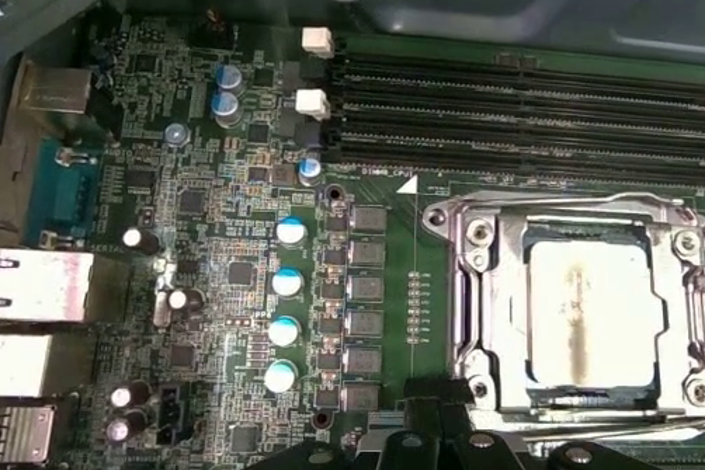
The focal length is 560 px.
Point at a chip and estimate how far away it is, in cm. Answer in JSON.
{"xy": [361, 358], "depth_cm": 16.0}
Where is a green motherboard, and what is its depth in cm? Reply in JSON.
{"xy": [214, 195], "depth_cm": 17.2}
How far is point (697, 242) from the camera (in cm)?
18.2
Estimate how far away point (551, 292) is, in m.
0.170
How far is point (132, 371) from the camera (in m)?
0.157
